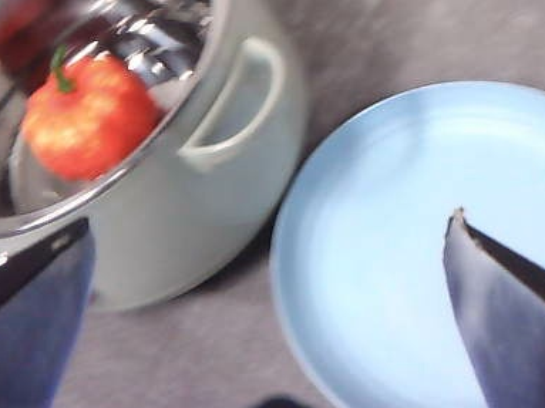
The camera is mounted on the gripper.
Work out how far left or right the blue plate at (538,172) is from the claw. (in m) Answer in JSON. Positive means right. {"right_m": 0.148}
how far till the fingertips are even with the blue plate
(in m) Answer in JSON. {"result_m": 0.202}
